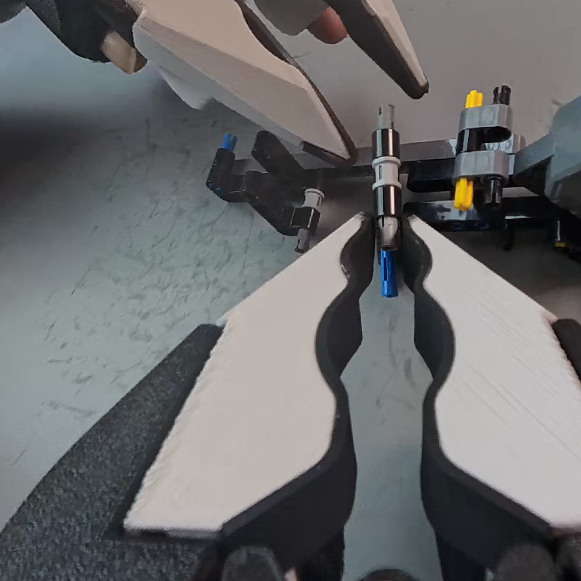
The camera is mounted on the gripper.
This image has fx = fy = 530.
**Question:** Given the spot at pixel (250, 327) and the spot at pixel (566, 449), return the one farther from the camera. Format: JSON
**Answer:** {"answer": "spot at pixel (250, 327)"}

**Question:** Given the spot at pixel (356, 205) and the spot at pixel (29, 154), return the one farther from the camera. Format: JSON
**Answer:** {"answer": "spot at pixel (29, 154)"}

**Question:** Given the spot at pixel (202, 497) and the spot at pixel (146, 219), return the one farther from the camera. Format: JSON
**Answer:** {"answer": "spot at pixel (146, 219)"}

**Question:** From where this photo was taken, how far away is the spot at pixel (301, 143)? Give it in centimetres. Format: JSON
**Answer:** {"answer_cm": 15.4}

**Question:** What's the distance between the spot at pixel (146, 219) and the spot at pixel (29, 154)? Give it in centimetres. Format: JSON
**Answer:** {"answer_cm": 8.5}

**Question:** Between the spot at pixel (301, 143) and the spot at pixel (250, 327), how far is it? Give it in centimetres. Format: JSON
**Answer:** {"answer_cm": 7.5}

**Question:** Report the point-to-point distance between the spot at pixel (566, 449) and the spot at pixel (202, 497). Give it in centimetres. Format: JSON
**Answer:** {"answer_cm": 4.8}

